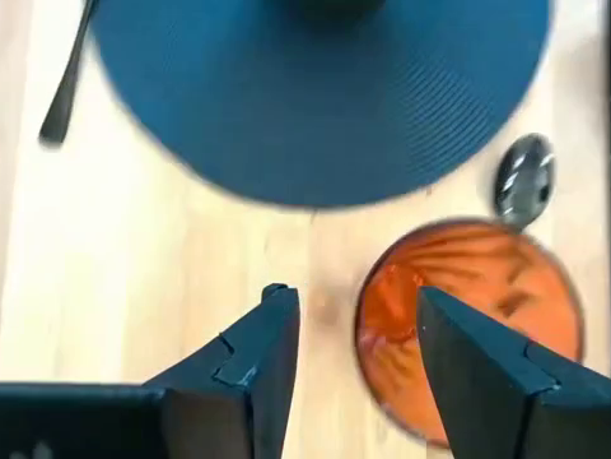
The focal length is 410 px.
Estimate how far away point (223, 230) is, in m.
0.327
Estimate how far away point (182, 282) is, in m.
0.321
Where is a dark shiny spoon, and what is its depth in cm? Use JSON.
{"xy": [523, 186], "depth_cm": 32.4}
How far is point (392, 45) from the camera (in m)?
0.337
